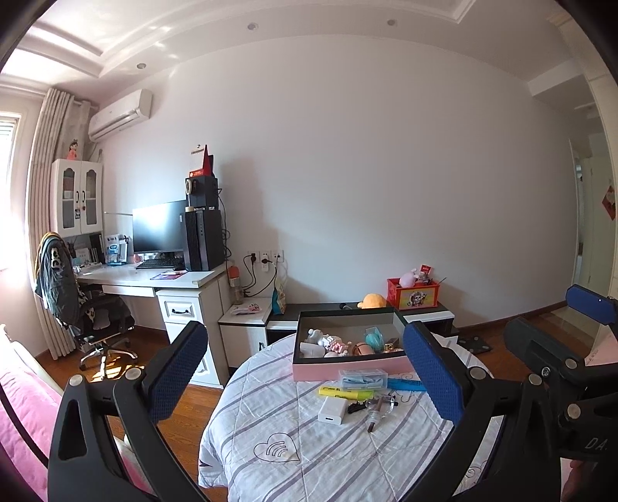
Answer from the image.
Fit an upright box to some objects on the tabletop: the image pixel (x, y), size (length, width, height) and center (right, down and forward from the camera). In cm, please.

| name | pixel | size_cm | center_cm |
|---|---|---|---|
| white power adapter | [333, 411] | [4.6, 3.8, 1.8] | [4.4, 26.7, 33.2] |
| clear plastic case | [376, 379] | [8.6, 3.0, 4.2] | [10.4, 24.4, 38.5] |

